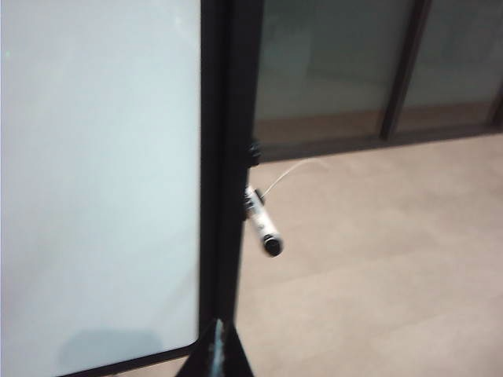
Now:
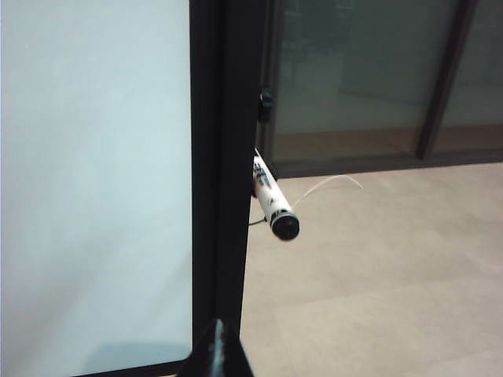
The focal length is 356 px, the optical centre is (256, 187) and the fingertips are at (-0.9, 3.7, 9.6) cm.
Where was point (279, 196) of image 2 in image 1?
[266, 222]
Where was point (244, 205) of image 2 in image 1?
[239, 229]
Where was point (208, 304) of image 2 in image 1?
[209, 303]
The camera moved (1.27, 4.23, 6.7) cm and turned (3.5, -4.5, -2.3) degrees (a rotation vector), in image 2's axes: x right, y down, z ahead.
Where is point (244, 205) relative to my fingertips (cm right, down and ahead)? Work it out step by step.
In image 1: (239, 229)
Lens distortion: small
Corrected for the turn = (239, 229) rotated by (-3.5, 4.5, 2.3) degrees = (265, 251)
Disparity in y = 251 - 205 = 46 px
Pixels from centre = 251 - 187 = 64 px
Depth = (focal length * move down - pixels from centre * move ahead) / disparity = (356 * 4.23 - 64 * 6.7) / 46 = (1505.88 - 428.8) / 46 = 1077.08 / 46 = 23.4 cm
Right of the camera = (x - centre x) * depth / focal length = (244 - 256) * 23.4 / 356 = -0.8 cm
Down from the camera = (y - centre y) * depth / focal length = (205 - 187) * 23.4 / 356 = 1.2 cm
From the fingertips = (right, down, depth) - fingertips = (-0.8, 1.2, 23.4) - (-0.9, 3.7, 9.6) = (0.1, -2.5, 13.8) cm
Is that point where the fingertips would close? no
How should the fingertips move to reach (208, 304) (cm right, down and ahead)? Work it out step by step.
In image 1: (209, 303)
Lens distortion: small
Corrected for the turn = (209, 303) rotated by (-3.5, 4.5, 2.3) degrees = (231, 325)
Disparity in x = 231 - 208 = 23 px
Pixels from centre = 231 - 256 = -25 px
Depth = (focal length * move right - pixels from centre * move ahead) / disparity = (356 * 1.27 - (-25) * 6.7) / 23 = (452.12 - (-167.5)) / 23 = 619.62 / 23 = 26.9 cm
Right of the camera = (x - centre x) * depth / focal length = (208 - 256) * 26.9 / 356 = -3.6 cm
Down from the camera = (y - centre y) * depth / focal length = (304 - 187) * 26.9 / 356 = 8.8 cm
From the fingertips = (right, down, depth) - fingertips = (-3.6, 8.8, 26.9) - (-0.9, 3.7, 9.6) = (-2.7, 5.1, 17.3) cm
Is that point where the fingertips would close? no
